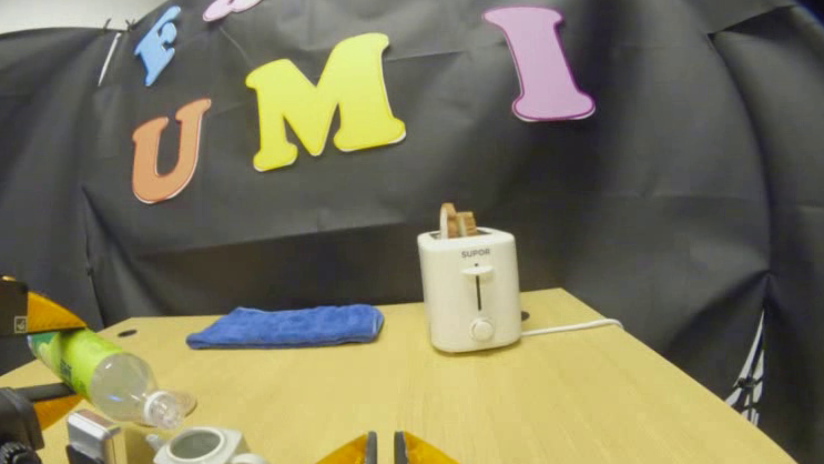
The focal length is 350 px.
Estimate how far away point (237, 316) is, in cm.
68.7
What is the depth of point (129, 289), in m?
0.881
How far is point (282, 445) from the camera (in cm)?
28.1
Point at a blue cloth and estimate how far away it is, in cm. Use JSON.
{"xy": [322, 324], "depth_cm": 58.1}
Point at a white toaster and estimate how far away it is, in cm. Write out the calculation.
Position in the image: (469, 263)
Opposite edges: (424, 293), (518, 285)
Apparent size = sqrt((518 - 424)^2 + (293 - 285)^2) = 94 px
Actual size: about 12.2 cm
Depth = focal length * actual size / apparent size = 350 * 12.2 / 94 = 45.4 cm
